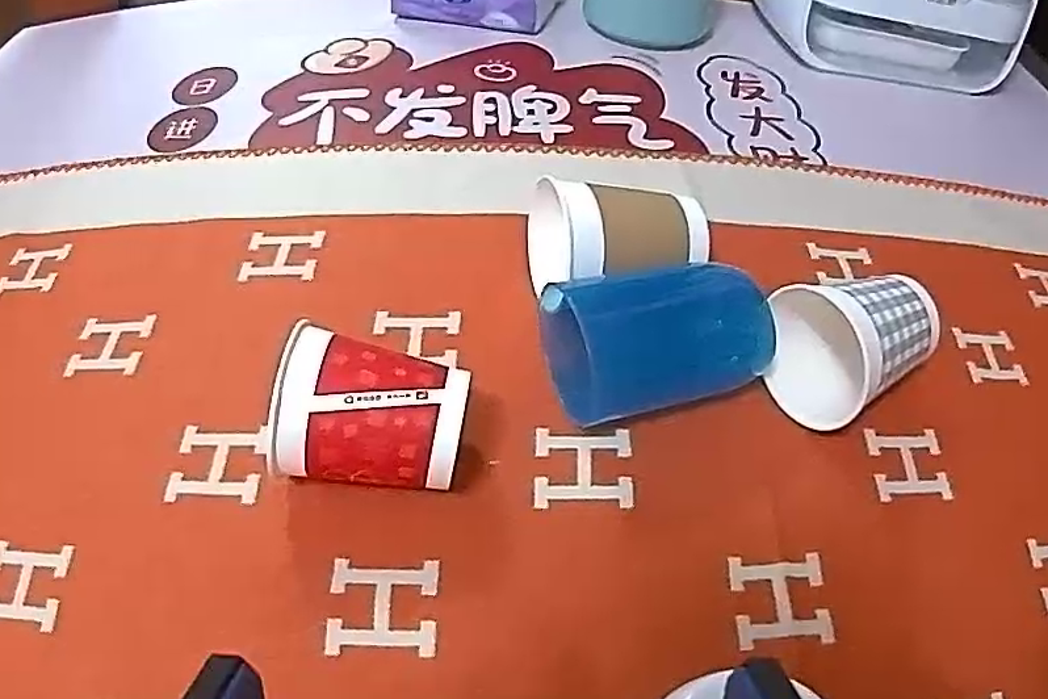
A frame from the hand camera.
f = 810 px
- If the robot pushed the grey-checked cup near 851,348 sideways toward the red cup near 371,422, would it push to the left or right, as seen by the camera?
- Left.
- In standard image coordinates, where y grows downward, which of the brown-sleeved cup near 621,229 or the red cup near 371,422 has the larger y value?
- The red cup.
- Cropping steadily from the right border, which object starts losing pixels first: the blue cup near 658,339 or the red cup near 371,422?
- The blue cup.
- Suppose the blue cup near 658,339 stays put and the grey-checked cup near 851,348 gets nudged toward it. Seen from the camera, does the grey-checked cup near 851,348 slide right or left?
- Left.
